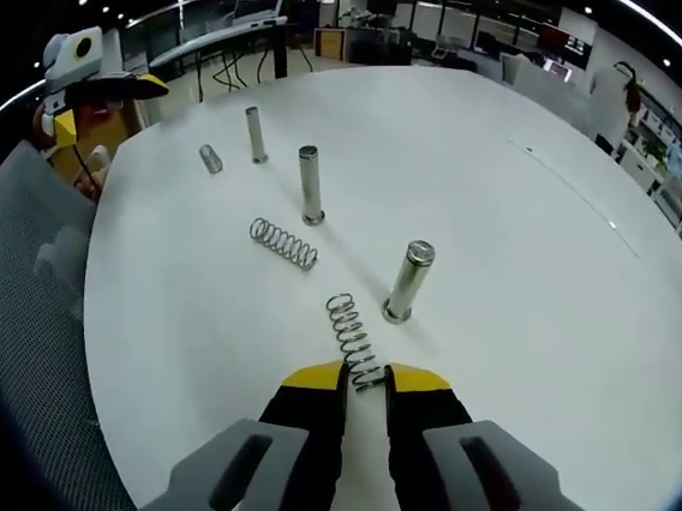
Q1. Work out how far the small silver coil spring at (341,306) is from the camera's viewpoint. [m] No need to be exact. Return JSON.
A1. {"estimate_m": 0.15}

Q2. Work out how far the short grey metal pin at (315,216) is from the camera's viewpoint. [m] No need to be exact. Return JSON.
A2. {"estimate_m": 0.18}

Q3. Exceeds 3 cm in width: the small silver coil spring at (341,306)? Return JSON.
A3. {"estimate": false}

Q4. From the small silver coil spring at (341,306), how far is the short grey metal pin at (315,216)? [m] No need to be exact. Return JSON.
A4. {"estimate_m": 0.07}

